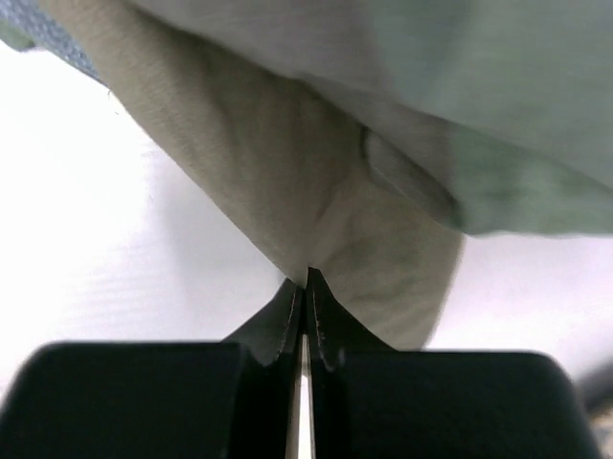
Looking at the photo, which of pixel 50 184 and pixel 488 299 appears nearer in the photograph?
pixel 50 184

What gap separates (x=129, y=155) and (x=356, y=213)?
93mm

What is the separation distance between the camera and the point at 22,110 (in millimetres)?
128

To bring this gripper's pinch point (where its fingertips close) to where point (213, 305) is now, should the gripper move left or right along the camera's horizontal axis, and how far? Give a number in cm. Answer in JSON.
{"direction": "left", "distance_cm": 4.1}

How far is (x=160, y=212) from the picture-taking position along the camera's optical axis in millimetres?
149

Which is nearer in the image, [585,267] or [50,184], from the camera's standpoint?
[50,184]

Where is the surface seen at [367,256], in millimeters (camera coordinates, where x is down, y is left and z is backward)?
(10, -27, -170)

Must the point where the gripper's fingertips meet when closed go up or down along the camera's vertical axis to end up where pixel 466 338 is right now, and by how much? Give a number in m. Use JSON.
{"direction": "down", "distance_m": 0.042}

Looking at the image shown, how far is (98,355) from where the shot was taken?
34 mm

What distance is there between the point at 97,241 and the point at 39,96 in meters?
0.056

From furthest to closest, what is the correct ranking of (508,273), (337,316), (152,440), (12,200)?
1. (508,273)
2. (12,200)
3. (337,316)
4. (152,440)

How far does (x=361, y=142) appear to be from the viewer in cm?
15.3

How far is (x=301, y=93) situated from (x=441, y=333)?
14.7 centimetres

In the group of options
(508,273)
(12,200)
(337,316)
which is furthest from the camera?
(508,273)

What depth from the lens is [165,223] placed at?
0.151 m

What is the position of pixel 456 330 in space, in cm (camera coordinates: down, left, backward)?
(5.3, -8.2, -20.6)

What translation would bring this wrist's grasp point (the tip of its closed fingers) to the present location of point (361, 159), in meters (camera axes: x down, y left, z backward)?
(-0.049, -0.024, -0.004)

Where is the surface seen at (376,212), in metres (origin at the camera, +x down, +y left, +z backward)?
(-0.009, -0.030, -0.163)

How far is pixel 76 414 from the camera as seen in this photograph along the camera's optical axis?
1.21 inches

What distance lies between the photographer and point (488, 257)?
0.189 m

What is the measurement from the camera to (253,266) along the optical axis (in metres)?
0.163

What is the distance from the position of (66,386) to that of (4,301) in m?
0.160

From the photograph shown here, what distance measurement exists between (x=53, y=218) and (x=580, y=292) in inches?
10.52

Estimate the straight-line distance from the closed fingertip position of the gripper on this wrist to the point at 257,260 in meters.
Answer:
0.025

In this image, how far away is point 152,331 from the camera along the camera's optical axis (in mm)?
169

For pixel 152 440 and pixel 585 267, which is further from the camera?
pixel 585 267

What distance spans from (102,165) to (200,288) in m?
0.063
